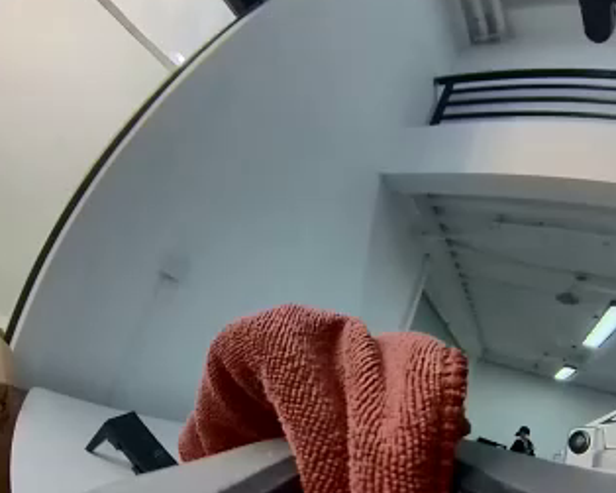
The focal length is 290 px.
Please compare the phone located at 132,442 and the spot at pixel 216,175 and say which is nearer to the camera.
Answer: the phone located at 132,442
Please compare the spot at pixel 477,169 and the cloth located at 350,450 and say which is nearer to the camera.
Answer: the cloth located at 350,450
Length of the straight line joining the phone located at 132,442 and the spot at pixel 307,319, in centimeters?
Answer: approximately 71.0 centimeters
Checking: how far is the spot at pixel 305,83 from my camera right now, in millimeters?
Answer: approximately 1333 millimeters
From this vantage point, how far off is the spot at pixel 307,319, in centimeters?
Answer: approximately 9.5 centimeters
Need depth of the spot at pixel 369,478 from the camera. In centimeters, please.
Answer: approximately 6.2 centimeters
